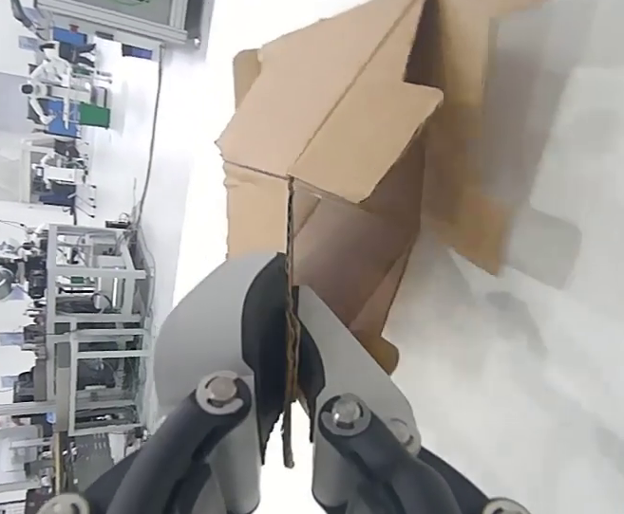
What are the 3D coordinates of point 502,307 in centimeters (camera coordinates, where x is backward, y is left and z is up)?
(-14.9, -6.2, -1.6)

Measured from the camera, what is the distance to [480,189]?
0.162 m

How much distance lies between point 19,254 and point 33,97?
4.112 meters

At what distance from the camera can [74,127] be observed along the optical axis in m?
7.002

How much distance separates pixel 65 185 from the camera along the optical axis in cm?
736.5

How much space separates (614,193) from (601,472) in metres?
0.073

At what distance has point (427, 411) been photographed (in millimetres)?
173

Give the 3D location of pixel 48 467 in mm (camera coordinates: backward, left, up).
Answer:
(-3539, 2233, -1777)

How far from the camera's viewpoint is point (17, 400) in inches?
150.17

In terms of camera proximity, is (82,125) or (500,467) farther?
(82,125)

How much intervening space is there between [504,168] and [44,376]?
4457 mm

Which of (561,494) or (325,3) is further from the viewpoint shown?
(325,3)

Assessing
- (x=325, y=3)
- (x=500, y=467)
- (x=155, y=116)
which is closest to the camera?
(x=500, y=467)

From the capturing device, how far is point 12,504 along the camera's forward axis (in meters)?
4.083

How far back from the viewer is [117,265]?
3885 mm

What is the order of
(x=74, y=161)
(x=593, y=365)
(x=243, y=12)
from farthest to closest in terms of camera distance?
1. (x=74, y=161)
2. (x=243, y=12)
3. (x=593, y=365)

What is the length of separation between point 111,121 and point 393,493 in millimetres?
7071

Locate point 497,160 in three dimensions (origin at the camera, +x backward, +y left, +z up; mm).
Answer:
(-156, -61, 32)

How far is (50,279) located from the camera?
3383mm

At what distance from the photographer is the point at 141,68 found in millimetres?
4515

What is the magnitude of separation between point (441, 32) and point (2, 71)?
810.2 centimetres

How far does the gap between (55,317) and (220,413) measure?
13.318 ft

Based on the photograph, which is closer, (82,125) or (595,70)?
(595,70)
